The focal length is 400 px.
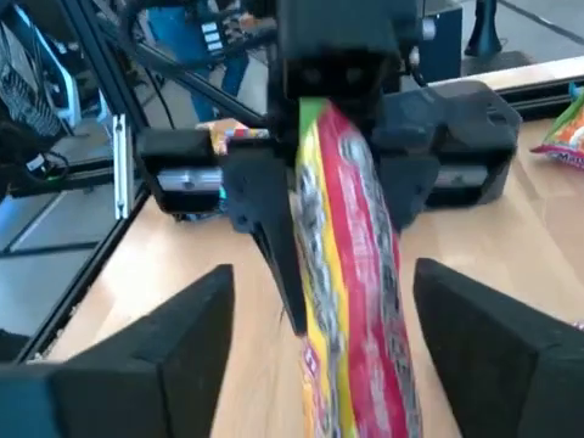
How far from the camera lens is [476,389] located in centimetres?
7.8

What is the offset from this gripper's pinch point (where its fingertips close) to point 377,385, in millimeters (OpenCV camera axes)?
(16, 26, -4)

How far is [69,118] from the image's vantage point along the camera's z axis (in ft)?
7.64

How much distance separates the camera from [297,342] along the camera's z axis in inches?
12.49

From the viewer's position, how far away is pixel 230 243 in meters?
0.44

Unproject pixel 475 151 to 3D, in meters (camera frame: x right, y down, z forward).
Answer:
(0.097, -0.036, 0.213)

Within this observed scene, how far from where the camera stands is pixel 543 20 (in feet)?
10.62

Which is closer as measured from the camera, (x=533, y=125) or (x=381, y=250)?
(x=381, y=250)

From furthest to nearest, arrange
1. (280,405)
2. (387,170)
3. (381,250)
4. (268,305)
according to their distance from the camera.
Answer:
(268,305), (280,405), (387,170), (381,250)

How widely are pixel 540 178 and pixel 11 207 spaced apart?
2.96 metres

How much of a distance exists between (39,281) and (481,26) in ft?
10.53

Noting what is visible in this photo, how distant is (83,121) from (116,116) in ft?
7.02

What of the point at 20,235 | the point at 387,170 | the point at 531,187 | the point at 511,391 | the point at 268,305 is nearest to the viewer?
the point at 511,391

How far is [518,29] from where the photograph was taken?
315.9cm

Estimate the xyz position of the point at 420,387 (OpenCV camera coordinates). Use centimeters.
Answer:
(8.6, 11.4, 26.9)

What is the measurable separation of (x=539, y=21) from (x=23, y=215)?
160.65 inches

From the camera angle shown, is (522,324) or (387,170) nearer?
(522,324)

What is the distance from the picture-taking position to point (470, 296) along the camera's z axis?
82 millimetres

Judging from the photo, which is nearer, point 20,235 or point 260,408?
point 260,408

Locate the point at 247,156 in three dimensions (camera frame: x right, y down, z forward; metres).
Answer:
(-0.020, -0.028, 0.178)

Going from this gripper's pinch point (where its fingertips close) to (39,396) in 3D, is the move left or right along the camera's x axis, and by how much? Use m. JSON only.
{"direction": "left", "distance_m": 0.030}

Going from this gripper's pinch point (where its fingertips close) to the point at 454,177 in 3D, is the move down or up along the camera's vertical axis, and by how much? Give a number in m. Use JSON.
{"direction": "up", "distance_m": 0.042}

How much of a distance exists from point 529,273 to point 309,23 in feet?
0.93

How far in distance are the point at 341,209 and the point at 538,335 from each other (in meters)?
0.06

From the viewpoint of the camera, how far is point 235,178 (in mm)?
179

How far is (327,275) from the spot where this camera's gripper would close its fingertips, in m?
0.008

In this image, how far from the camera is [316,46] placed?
150 millimetres
